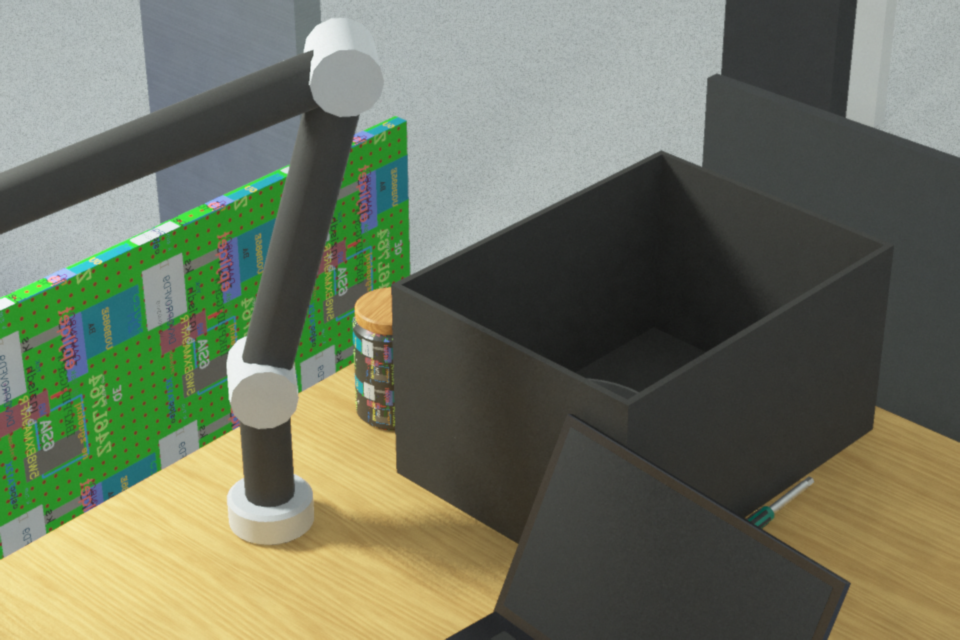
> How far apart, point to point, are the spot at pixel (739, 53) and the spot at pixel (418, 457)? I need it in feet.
5.8 ft.
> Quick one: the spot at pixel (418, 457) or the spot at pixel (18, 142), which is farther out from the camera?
The spot at pixel (18, 142).
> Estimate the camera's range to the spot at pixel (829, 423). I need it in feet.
6.9 ft.
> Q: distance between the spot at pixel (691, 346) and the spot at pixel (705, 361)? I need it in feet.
1.4 ft.
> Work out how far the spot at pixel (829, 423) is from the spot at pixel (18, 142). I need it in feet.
9.5 ft.
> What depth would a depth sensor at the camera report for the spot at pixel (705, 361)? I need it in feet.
6.2 ft.
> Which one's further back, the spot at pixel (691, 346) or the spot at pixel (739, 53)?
The spot at pixel (739, 53).
